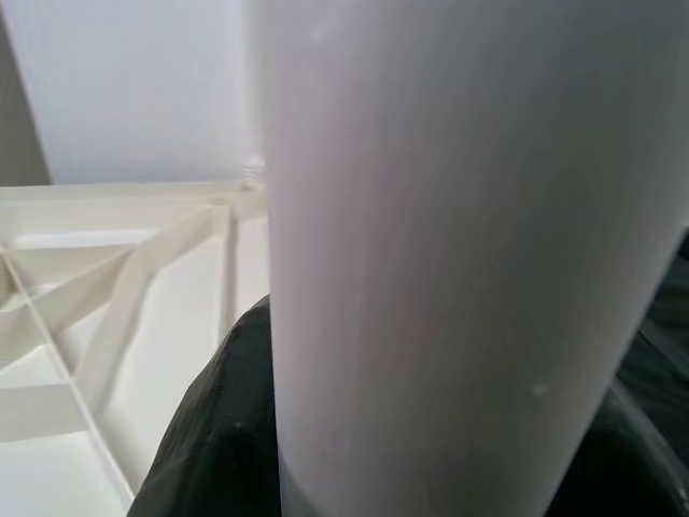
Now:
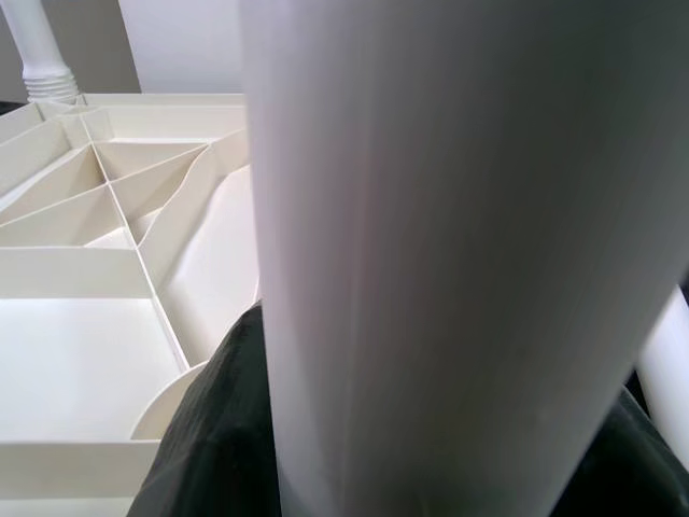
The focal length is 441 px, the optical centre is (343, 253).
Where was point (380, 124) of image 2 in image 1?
[378, 406]
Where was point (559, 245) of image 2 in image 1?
[512, 475]
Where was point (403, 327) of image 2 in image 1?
out of view
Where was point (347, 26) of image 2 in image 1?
[352, 343]
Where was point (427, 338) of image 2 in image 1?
out of view
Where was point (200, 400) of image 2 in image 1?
on the gripper
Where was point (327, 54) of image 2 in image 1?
[335, 357]
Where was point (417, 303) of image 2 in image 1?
out of view
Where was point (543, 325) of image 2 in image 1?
out of view
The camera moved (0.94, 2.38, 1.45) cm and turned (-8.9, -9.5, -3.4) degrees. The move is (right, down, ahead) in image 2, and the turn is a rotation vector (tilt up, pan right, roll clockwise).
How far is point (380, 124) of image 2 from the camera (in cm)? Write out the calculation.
Same point in image 1: (378, 406)
Lens distortion: small
With the camera's turn undone = (378, 406) rotated by (8.9, 9.5, 3.4) degrees = (443, 339)
Disparity in y = 339 - 124 = 215 px
Pixels from centre = 339 - 253 = 86 px
Depth = (focal length * move down - pixels from centre * move ahead) / disparity = (441 * 2.38 - 86 * 1.45) / 215 = (1049.58 - 124.7) / 215 = 924.88 / 215 = 4.3 cm
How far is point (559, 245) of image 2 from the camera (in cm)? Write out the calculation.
Same point in image 1: (512, 475)
Lens distortion: small
With the camera's turn undone = (512, 475) rotated by (8.9, 9.5, 3.4) degrees = (575, 419)
Disparity in y = 419 - 245 = 174 px
Pixels from centre = 419 - 253 = 166 px
Depth = (focal length * move down - pixels from centre * move ahead) / disparity = (441 * 2.38 - 166 * 1.45) / 174 = (1049.58 - 240.7) / 174 = 808.88 / 174 = 4.6 cm
